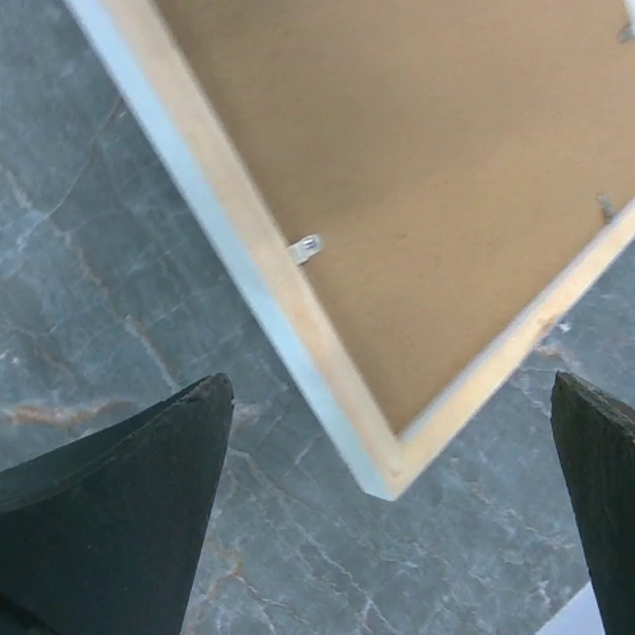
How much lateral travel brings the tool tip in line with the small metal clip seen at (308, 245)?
32 mm left
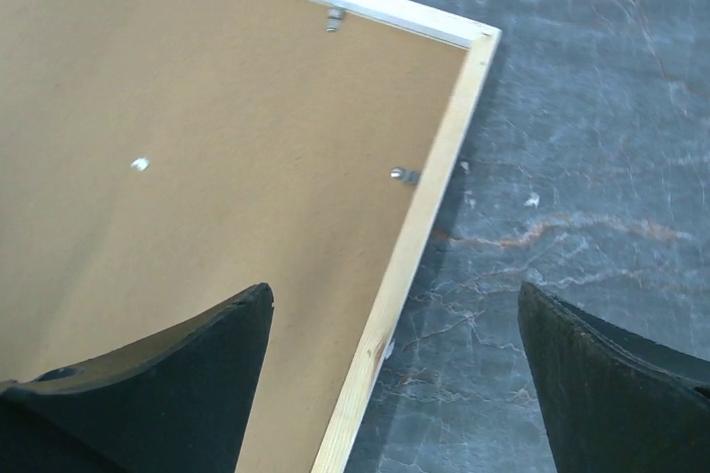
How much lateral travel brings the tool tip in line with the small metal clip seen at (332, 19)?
44 mm left
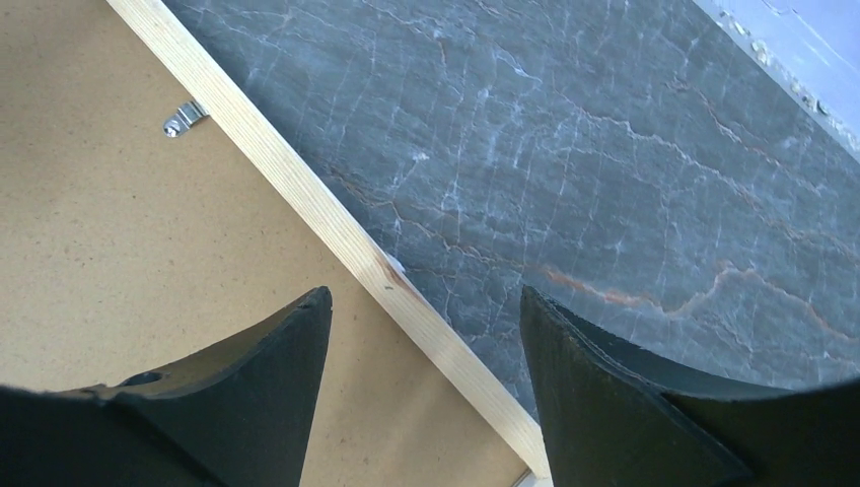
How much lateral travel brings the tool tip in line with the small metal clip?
95 mm left
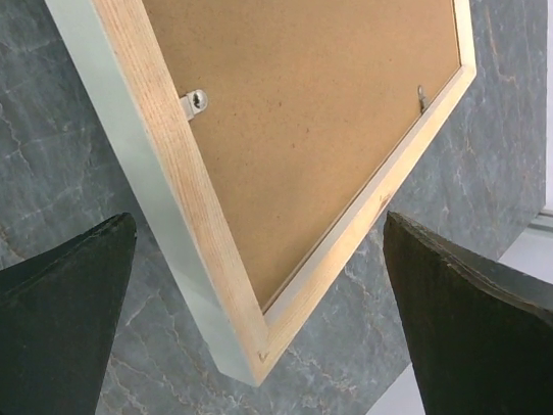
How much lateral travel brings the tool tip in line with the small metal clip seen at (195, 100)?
23 mm left
